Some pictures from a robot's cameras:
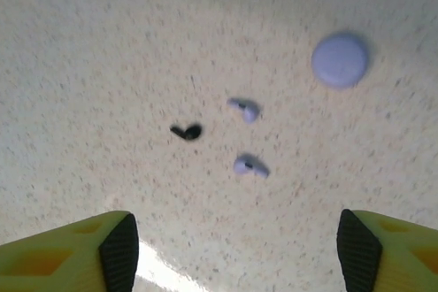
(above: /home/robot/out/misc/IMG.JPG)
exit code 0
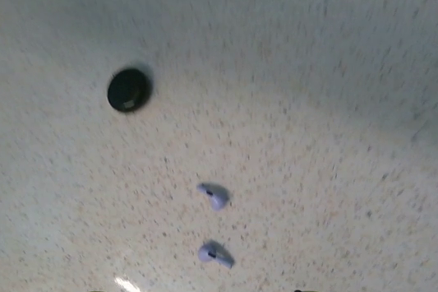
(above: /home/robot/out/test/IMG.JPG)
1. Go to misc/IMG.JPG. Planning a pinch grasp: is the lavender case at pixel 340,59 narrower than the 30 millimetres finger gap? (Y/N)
N
